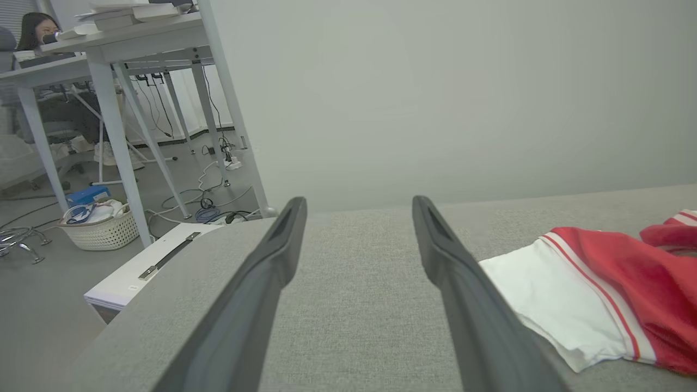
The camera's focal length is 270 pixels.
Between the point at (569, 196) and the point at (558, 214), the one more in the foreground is the point at (558, 214).
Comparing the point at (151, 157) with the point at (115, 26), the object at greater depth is the point at (151, 157).
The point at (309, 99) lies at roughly 61.2 cm from the camera.
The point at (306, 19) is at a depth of 53.4 cm.
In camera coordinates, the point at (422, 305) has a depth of 26.6 cm.
